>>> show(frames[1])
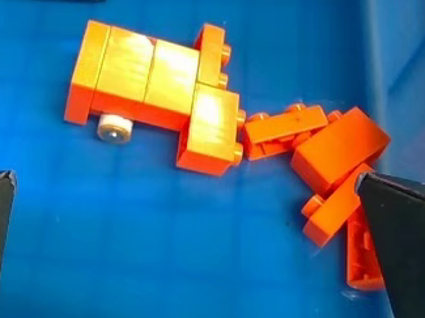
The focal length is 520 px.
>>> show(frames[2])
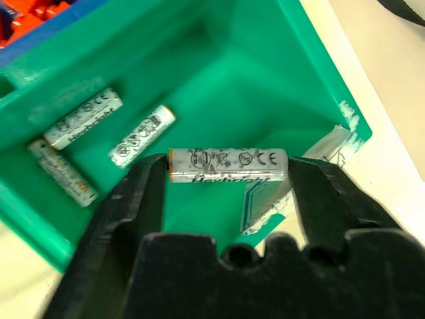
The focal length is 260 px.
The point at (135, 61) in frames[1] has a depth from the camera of 19.0cm.
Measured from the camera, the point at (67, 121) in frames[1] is 20.1cm away.
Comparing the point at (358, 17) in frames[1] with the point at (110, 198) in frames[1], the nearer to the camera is the point at (110, 198) in frames[1].
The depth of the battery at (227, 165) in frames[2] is 10.7cm.
